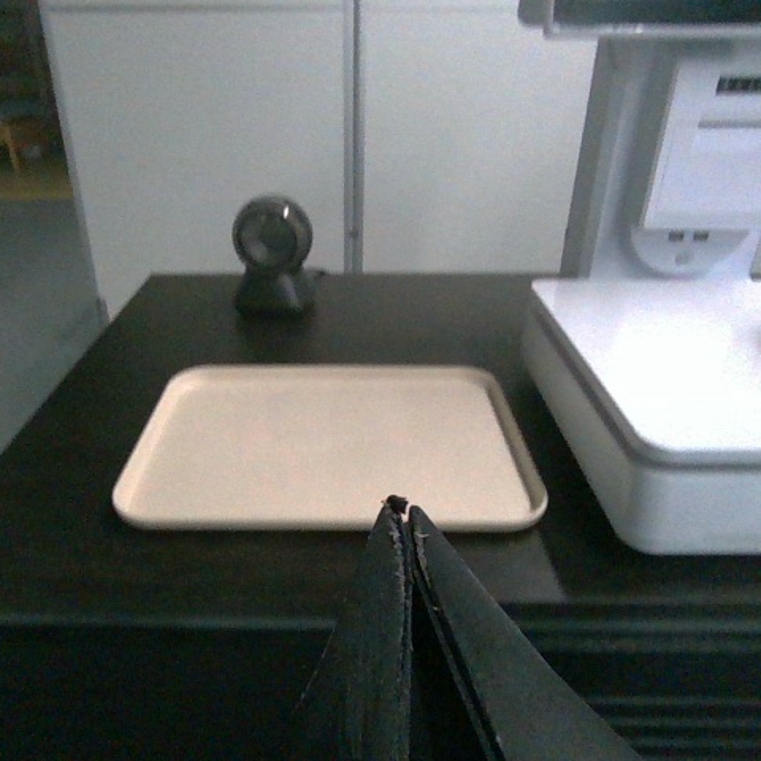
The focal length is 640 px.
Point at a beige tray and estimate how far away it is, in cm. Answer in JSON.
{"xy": [248, 444], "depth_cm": 51.7}
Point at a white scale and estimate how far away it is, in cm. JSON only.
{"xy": [726, 476], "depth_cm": 35.7}
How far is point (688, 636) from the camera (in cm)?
37.1
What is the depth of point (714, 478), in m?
0.357
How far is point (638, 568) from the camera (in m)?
0.387
